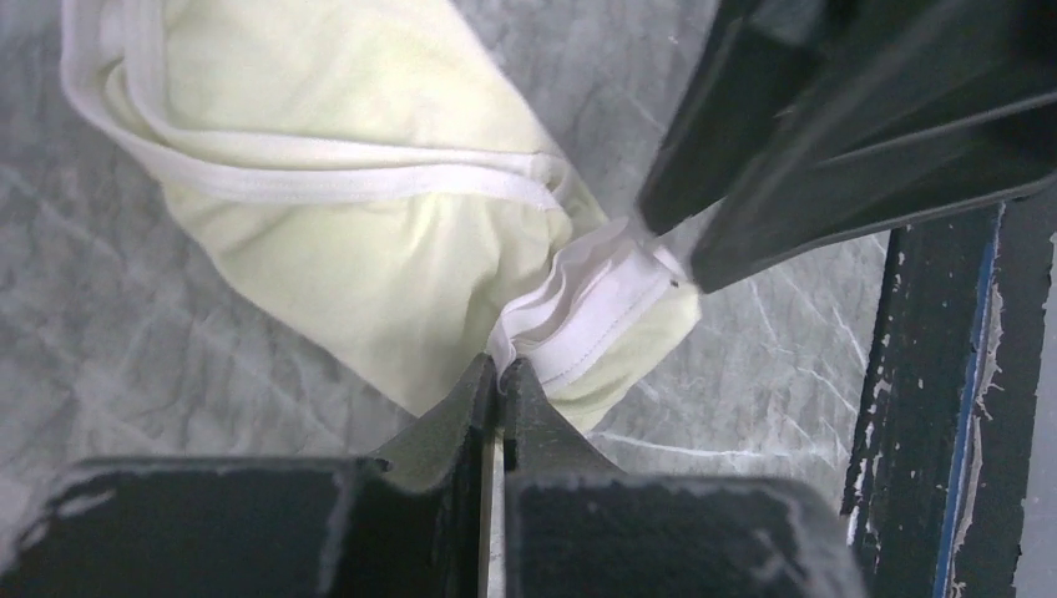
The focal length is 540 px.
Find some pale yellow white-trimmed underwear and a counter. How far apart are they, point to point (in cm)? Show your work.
Pale yellow white-trimmed underwear: at (349, 249), depth: about 14.2 cm
Counter: at (112, 361), depth: about 13.1 cm
Difference in the image plane: about 6.2 cm
Depth difference = 14.2 - 13.1 = 1.1 cm
Distance = sqrt(difference in the image plane^2 + depth difference^2) = sqrt(6.2^2 + 1.1^2) = 6.3 cm
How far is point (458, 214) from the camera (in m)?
0.151
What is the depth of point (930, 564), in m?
0.239
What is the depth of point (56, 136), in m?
0.130
